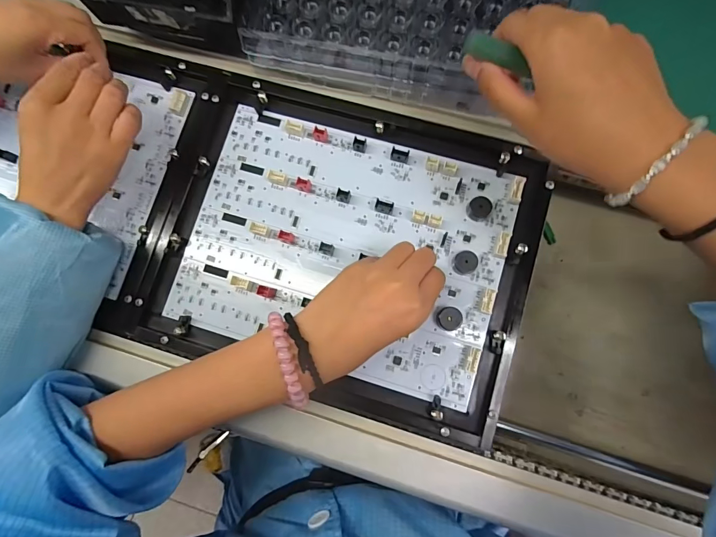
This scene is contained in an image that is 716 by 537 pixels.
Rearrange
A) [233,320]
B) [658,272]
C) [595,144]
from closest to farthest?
[595,144] → [233,320] → [658,272]

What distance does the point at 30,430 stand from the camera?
0.23 metres

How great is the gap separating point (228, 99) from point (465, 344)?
33.3 centimetres

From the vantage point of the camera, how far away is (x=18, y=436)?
0.758 feet

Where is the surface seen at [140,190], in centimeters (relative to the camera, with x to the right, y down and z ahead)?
(-21.7, -7.8, 37.9)

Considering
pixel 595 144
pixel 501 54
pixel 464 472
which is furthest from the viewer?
pixel 464 472

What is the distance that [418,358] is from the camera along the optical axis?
340 millimetres

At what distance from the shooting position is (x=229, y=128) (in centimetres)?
38.3

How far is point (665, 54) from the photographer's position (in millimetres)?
574

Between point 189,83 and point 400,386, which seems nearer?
point 400,386

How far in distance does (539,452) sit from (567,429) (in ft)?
0.14

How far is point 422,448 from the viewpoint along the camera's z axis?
1.069 feet

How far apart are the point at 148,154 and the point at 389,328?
308mm

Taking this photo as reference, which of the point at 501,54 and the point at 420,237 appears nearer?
the point at 501,54

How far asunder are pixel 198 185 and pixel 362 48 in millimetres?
199

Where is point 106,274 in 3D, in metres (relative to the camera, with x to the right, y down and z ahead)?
(-0.220, 0.005, 0.332)

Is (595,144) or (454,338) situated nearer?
(595,144)

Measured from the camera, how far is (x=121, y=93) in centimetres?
30.6

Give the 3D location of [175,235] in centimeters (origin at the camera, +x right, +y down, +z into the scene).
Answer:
(-17.3, -3.2, 36.1)

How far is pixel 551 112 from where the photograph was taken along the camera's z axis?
0.22m

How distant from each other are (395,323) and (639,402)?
347 mm

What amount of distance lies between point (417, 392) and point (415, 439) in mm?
39

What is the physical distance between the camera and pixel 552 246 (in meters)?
0.45
